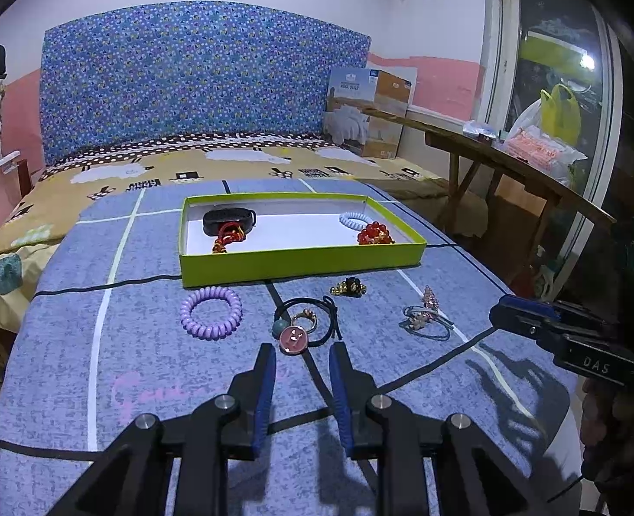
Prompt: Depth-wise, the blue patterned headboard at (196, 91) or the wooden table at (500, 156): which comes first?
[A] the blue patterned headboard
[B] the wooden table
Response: B

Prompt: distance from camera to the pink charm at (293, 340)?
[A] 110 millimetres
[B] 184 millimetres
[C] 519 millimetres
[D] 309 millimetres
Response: B

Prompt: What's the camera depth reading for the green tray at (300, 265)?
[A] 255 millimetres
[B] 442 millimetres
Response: A

